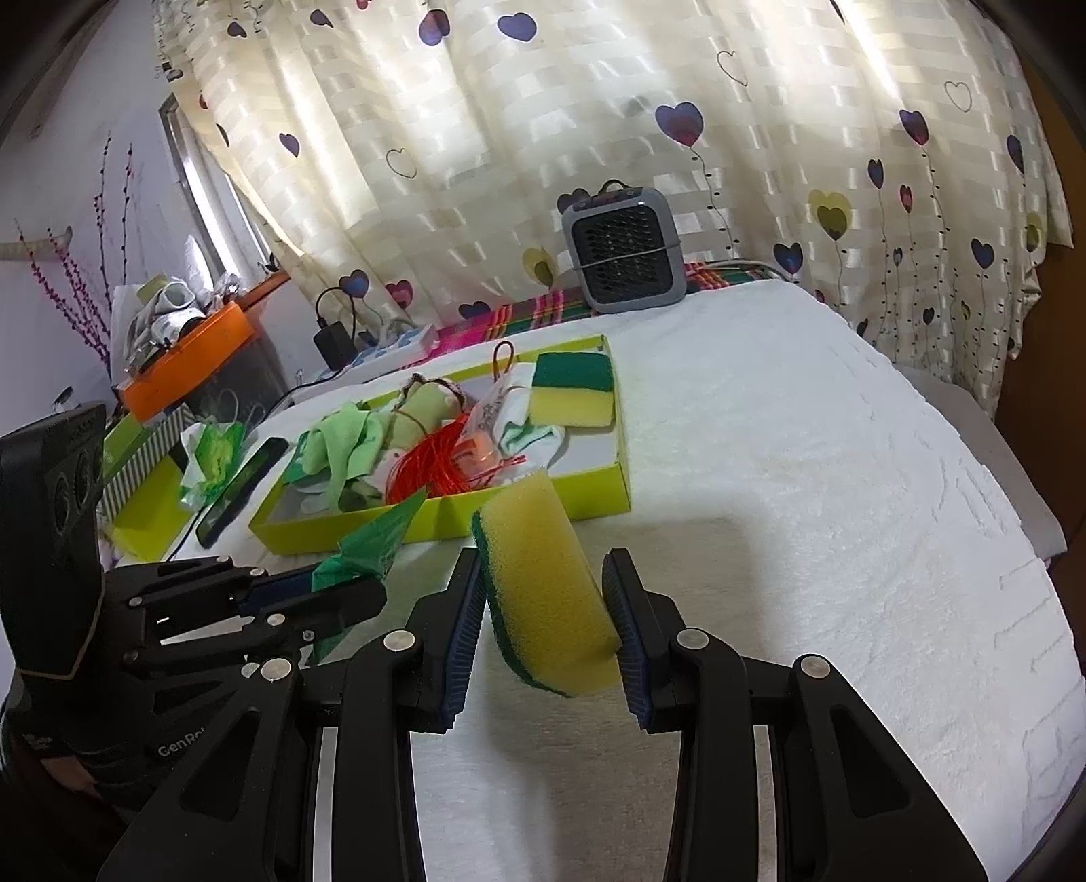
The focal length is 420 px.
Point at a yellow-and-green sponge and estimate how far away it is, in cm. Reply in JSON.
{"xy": [571, 384], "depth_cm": 23.7}
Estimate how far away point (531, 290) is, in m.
0.58
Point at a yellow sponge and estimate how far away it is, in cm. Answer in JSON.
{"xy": [556, 635], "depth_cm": 8.9}
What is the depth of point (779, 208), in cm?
39.1
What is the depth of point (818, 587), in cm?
14.1
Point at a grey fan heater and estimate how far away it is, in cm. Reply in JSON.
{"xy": [620, 234], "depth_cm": 37.9}
